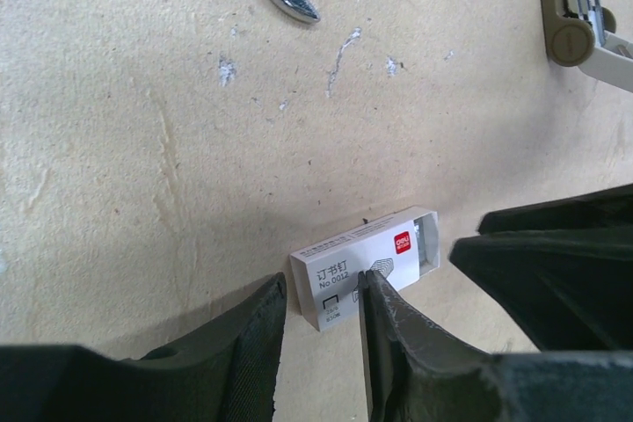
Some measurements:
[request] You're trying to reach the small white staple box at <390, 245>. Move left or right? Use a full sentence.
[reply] In this image, the small white staple box at <390, 245> sits on the gripper's right.
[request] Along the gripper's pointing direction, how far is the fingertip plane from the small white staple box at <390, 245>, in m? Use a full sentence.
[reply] The axial distance from the jaws to the small white staple box at <390, 245> is 0.016 meters.
